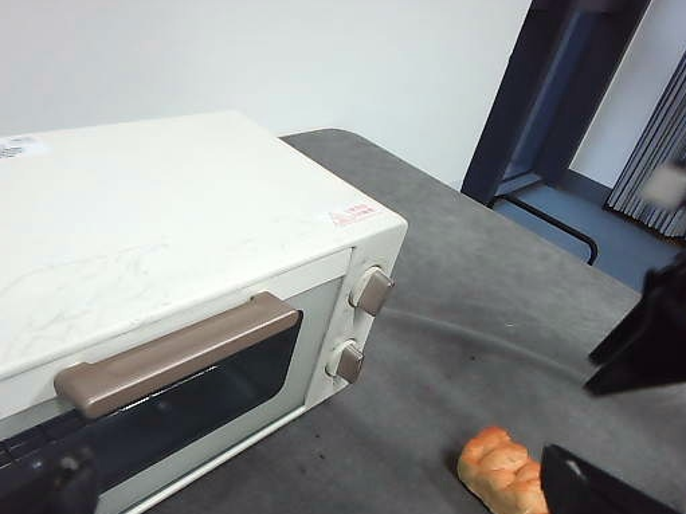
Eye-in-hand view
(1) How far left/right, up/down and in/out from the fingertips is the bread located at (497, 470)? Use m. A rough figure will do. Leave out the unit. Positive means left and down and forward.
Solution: (-0.15, +0.23, +0.33)
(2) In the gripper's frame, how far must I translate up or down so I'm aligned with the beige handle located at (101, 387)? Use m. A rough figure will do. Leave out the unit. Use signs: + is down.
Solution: +0.05
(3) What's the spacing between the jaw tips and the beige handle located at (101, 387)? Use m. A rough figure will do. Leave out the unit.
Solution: 0.18
